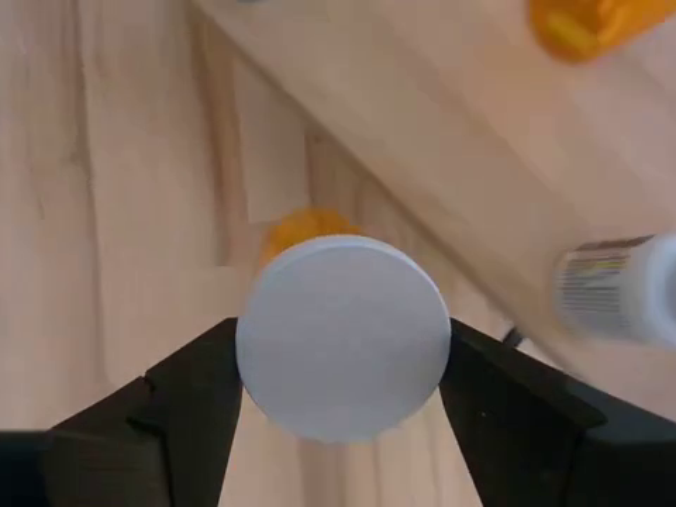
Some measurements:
<question>How far left or right of the fingertips is the small white bottle?</question>
<answer>3.6 inches right, roughly.</answer>
<question>Which is the shorter reach from the fingertips, the orange vial seen at 580,27 or the white cap seen at 342,335?</question>
<answer>The white cap, it's closer.</answer>
<question>Approach-axis distance from fingertips to the small white bottle, please.</question>
<answer>0.9 inches forward.</answer>
